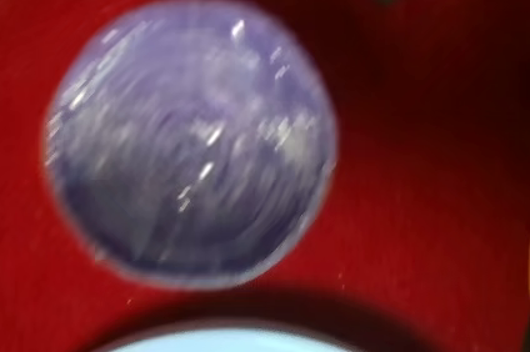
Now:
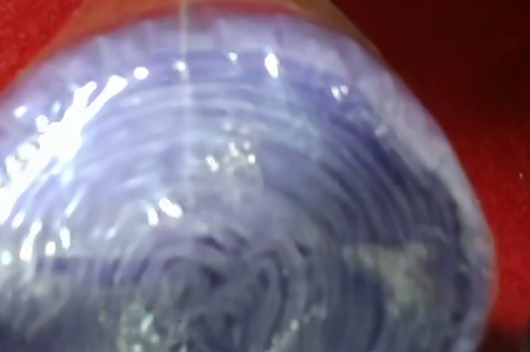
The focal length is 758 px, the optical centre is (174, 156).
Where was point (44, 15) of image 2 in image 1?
[76, 47]
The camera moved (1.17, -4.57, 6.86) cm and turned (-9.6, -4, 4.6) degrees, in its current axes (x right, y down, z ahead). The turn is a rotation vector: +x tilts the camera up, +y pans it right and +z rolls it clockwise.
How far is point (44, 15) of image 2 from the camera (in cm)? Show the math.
Match in image 1: (76, 47)
Lens distortion: small
Corrected for the turn = (76, 47) rotated by (9.6, 4, -4.6) degrees = (113, -79)
Disparity in y = -79 - 15 = -94 px
Pixels from centre = -79 - 156 = -235 px
Depth = (focal length · move down - pixels from centre · move ahead) / disparity = (758 · (-4.57) - (-235) · 6.86) / (-94) = (-3464.06 - (-1612.1)) / (-94) = -1851.96 / (-94) = 19.7 cm
